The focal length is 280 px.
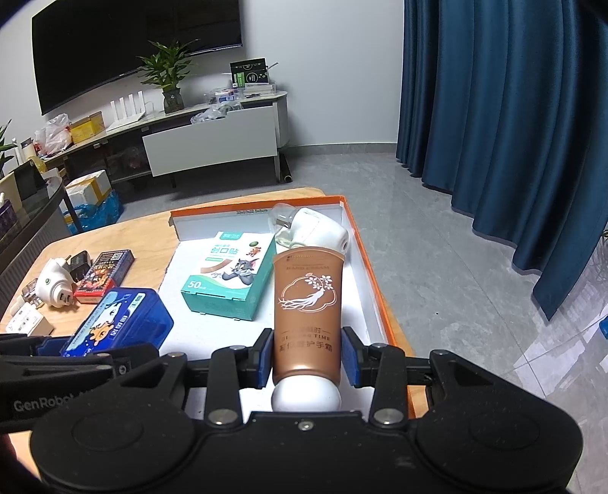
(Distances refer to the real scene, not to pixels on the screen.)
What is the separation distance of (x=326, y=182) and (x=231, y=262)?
1206 millimetres

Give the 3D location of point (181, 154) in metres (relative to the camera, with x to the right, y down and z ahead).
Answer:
(-0.557, -0.504, 1.111)

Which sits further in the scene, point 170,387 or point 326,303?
point 326,303

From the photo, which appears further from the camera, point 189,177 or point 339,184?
point 189,177

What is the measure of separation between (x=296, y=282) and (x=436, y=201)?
1.287 m

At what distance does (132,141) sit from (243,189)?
2.205ft

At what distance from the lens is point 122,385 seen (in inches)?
2.46

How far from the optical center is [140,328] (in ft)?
0.482

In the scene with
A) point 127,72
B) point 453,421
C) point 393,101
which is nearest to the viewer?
point 453,421

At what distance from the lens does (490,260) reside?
893 millimetres

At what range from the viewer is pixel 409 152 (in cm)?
145.6

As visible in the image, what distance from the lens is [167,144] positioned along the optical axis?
106.2 centimetres

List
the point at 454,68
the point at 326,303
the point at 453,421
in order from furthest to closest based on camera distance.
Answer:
the point at 454,68 → the point at 326,303 → the point at 453,421

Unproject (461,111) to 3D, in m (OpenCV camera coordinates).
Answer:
(0.701, -0.703, 1.002)

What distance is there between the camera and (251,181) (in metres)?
1.421

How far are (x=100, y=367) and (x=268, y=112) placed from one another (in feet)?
3.910

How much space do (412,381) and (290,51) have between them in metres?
1.678

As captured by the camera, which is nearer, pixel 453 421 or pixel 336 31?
pixel 453 421

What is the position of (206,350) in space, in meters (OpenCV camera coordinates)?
(-0.090, 0.075, 0.237)

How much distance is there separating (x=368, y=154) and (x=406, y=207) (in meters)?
0.686

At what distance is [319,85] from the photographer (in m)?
1.386

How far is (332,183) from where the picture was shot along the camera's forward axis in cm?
138.1

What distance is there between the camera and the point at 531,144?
2.228 feet
